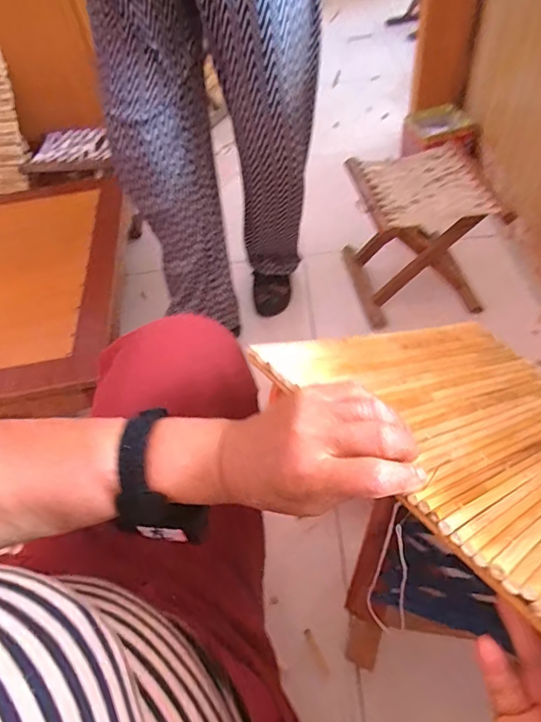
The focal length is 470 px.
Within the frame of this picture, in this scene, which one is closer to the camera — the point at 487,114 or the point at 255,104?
the point at 255,104

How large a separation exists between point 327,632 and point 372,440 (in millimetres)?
532

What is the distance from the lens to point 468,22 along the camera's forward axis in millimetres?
1260

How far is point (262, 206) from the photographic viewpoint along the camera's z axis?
887 millimetres

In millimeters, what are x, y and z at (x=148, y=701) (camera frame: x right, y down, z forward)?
(-68, 190, 265)

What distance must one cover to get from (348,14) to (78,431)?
8.455ft

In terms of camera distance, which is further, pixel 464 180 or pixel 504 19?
pixel 504 19

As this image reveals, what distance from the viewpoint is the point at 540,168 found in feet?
3.380

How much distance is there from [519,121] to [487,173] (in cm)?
15.9

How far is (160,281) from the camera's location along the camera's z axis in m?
1.171

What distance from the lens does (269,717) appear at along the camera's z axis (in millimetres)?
356

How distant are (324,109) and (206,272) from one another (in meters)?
0.978

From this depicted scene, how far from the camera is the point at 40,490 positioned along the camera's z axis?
30.9cm

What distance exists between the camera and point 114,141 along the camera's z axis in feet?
2.443

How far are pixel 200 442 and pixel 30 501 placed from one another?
116 millimetres

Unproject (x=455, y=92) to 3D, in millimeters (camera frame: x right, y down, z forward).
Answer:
(537, -777, 1373)

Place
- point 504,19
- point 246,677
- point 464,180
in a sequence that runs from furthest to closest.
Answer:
point 504,19 > point 464,180 > point 246,677

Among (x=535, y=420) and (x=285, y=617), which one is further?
(x=285, y=617)

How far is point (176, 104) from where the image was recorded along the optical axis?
2.378ft

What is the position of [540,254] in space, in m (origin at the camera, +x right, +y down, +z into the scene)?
(0.604, -0.239, 1.062)

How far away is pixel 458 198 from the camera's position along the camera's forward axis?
2.874 ft

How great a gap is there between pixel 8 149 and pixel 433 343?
126.9 centimetres

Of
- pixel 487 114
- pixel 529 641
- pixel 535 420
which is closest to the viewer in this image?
pixel 529 641
